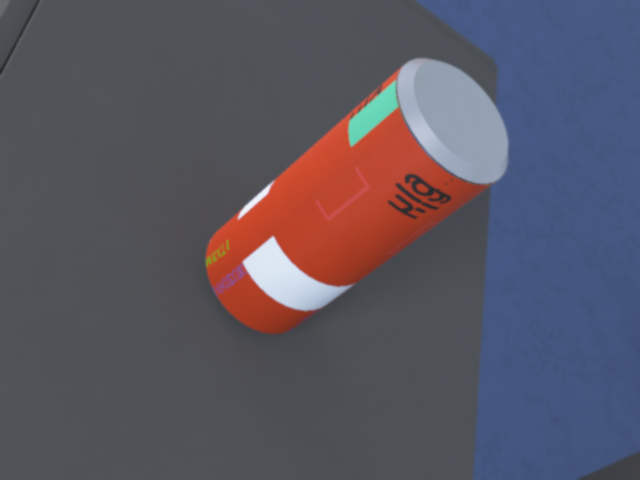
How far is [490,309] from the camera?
3.080m

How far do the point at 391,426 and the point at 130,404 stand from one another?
0.428 feet

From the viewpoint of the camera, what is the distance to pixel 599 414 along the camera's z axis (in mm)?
3153

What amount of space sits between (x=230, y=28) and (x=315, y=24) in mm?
64

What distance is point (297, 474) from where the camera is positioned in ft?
1.472

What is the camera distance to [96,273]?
1.430ft

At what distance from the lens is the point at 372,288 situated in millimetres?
532

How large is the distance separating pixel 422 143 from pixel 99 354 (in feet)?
0.475

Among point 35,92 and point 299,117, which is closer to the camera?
point 35,92

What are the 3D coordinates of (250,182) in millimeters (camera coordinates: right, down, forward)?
(-32, -26, 515)

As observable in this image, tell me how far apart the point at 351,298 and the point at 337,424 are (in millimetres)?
68

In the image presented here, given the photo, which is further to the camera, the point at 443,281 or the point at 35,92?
the point at 443,281

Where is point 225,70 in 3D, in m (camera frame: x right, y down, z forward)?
(-0.046, -0.082, 0.543)

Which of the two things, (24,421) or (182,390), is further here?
(182,390)

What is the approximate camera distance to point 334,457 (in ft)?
1.526

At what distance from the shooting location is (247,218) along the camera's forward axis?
1.473 feet

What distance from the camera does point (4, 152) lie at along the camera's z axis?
43.7 cm
